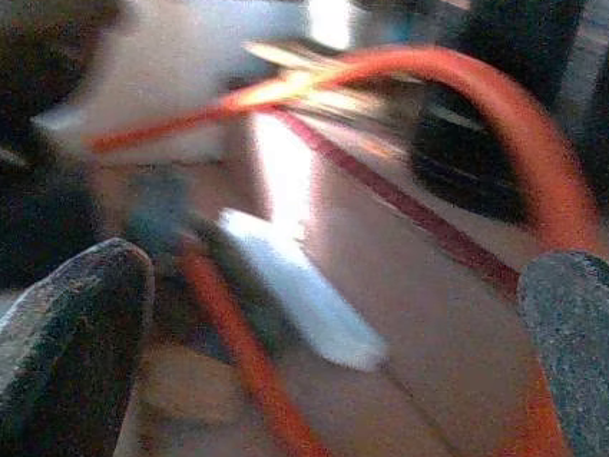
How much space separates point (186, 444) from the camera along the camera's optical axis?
0.296 m

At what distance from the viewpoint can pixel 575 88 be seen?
0.328 meters

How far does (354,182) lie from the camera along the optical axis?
39.6 cm

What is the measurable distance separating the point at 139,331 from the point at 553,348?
0.067m

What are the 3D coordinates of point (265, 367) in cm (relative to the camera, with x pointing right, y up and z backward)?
(-2.2, -7.9, -32.8)

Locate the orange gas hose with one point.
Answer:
(516,156)

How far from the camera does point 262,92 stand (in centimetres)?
53.0

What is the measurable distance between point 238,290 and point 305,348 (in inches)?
2.50

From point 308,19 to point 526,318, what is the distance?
0.476m

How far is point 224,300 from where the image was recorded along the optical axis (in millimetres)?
360

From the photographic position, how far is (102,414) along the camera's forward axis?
7.7 centimetres

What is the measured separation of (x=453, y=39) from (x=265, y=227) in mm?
226

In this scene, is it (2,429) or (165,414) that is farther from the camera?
(165,414)

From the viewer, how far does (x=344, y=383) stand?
355mm

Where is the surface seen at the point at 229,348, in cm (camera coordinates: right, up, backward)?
(-4.3, -7.0, -33.4)

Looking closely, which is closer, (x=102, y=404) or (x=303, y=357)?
(x=102, y=404)

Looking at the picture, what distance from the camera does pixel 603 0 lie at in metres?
0.313

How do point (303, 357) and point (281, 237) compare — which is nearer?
point (303, 357)
